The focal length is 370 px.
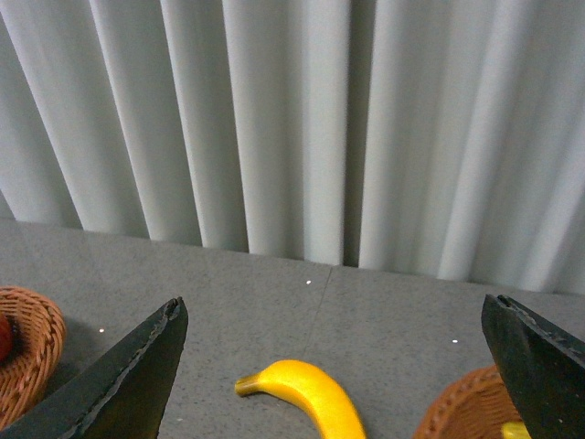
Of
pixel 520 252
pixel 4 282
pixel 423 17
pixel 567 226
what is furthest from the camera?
pixel 4 282

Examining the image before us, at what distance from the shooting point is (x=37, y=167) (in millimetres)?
666

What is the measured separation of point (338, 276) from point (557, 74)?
366mm

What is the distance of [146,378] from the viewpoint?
0.255ft

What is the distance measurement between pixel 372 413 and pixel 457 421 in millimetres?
90

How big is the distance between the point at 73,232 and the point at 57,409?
0.753 meters

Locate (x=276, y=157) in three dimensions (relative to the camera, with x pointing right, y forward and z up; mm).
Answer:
(-24, 520, 94)

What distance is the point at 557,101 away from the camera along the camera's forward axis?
1.348 ft

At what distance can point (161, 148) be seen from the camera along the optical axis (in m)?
0.543

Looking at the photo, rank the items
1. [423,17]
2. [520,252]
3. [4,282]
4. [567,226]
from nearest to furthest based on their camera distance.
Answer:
[423,17] < [567,226] < [520,252] < [4,282]

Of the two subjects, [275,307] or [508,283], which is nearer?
[275,307]

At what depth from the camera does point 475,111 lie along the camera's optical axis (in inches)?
16.23

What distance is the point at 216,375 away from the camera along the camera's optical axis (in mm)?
399

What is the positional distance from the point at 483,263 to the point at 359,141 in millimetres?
260

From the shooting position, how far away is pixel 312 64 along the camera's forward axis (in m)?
0.438

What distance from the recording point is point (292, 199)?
563 mm

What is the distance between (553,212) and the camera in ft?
1.497

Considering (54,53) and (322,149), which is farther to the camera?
(54,53)

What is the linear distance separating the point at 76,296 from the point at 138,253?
0.124 m

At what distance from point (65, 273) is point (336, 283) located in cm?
44.0

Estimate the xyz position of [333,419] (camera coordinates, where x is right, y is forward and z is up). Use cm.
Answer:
(3.4, 30.9, -16.7)

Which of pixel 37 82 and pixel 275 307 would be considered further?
pixel 37 82

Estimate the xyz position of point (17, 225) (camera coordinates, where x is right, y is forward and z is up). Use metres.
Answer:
(-0.571, 0.747, -0.003)
